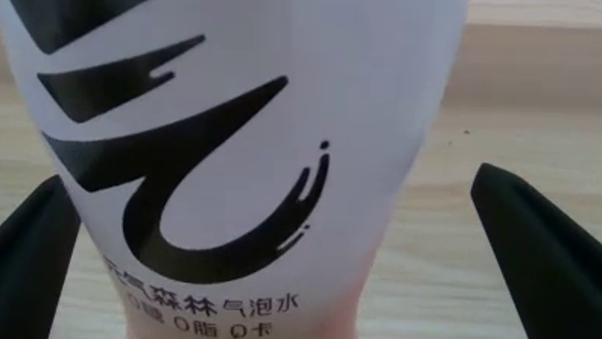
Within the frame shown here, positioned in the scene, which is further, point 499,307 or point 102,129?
point 499,307

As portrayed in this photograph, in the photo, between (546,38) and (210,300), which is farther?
(546,38)

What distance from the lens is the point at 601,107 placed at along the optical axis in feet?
1.165

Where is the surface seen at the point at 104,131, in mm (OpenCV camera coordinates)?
(-24, -5, 60)

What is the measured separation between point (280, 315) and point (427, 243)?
0.174m

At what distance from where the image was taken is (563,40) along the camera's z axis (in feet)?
1.368

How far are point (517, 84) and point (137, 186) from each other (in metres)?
0.360

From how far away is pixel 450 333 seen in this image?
20.5cm

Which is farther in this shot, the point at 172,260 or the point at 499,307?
the point at 499,307

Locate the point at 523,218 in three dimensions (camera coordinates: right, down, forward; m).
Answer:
(0.045, 0.010, 0.106)

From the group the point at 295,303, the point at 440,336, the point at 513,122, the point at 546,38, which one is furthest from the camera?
the point at 546,38

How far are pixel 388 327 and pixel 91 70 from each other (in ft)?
0.583

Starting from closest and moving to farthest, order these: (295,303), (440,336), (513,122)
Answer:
(295,303)
(440,336)
(513,122)

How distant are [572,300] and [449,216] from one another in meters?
0.172

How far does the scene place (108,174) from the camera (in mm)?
63

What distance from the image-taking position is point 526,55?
401 millimetres

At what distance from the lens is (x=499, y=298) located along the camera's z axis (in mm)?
220

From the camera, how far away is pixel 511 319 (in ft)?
0.697

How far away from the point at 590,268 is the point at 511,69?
1.058 feet

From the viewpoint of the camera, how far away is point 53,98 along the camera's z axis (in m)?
0.059

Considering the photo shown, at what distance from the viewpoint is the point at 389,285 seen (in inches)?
8.74

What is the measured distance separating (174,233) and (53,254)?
44 millimetres

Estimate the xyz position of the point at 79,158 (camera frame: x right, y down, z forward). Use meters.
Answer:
(-0.029, -0.001, 0.063)
